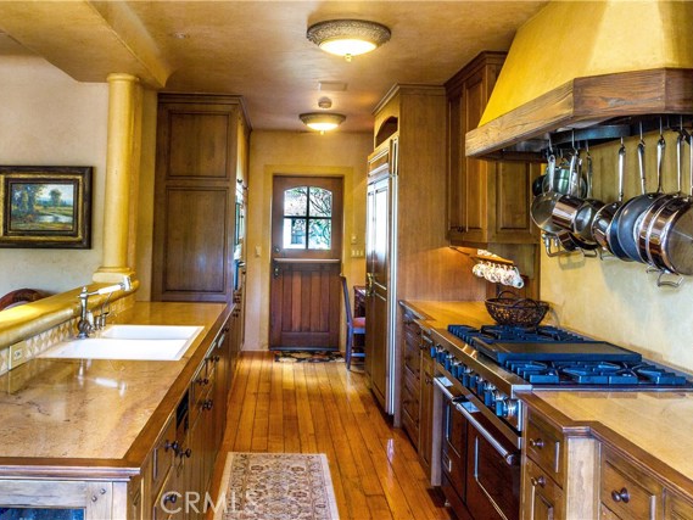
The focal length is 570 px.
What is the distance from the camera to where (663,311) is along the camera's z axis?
2191 mm

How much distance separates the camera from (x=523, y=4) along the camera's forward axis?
2833 millimetres

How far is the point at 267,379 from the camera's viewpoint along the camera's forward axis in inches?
218

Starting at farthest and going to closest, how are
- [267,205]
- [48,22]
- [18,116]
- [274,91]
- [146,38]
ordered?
[267,205]
[274,91]
[18,116]
[146,38]
[48,22]

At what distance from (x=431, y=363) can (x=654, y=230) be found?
1542 mm

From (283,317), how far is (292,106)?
2692 mm

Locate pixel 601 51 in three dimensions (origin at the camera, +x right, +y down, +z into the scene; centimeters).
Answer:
(86, -71, 195)

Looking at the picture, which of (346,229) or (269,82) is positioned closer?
(269,82)

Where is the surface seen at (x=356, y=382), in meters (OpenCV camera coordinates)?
(0.09, 1.18, 5.52)

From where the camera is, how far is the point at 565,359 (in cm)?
218

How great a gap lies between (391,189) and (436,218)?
0.41m

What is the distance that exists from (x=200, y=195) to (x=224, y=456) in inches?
84.8

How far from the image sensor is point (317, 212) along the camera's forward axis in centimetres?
704

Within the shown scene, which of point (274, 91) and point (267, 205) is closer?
point (274, 91)

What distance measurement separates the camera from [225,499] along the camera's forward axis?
9.76 feet

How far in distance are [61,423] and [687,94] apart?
204 centimetres

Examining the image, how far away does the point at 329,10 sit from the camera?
2976 mm

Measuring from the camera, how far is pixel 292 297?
22.8 feet

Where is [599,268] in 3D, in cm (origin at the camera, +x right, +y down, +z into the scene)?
(116, 4, 263)

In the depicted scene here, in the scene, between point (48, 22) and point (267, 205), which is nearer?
point (48, 22)

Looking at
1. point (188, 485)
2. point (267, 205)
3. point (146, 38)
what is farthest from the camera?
point (267, 205)

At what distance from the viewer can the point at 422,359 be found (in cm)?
347

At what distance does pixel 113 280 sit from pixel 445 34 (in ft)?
8.17
